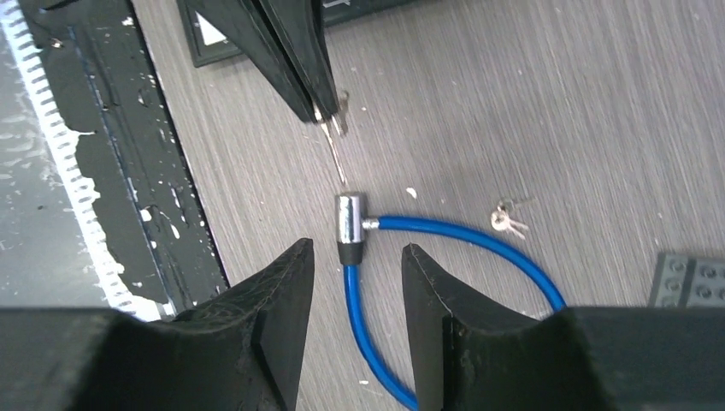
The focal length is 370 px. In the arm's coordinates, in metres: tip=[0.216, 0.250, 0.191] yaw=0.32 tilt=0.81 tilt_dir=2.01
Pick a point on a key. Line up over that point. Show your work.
Key: pixel (504, 224)
Where the gripper would land: (384, 210)
Error right in the picture ~ 0.103 m
Error up in the picture ~ -0.010 m
Picture right, in the arm's axes = (cos(yaw), sin(yaw)) = (cos(0.32), sin(0.32)) = (0.949, 0.315)
Picture up, in the arm's axes = (-sin(yaw), cos(yaw)) = (-0.315, 0.949)
Move = error right * picture right + error up * picture up = 0.103 * (0.949, 0.315) + (-0.010) * (-0.315, 0.949) = (0.101, 0.023) m
Target = tip + move = (0.216, 0.250) + (0.101, 0.023) = (0.317, 0.273) m
Distance to move = sqrt(0.101**2 + 0.023**2) = 0.104 m
Lined up to begin with (within 0.02 m)? 0.104 >= 0.02, so no
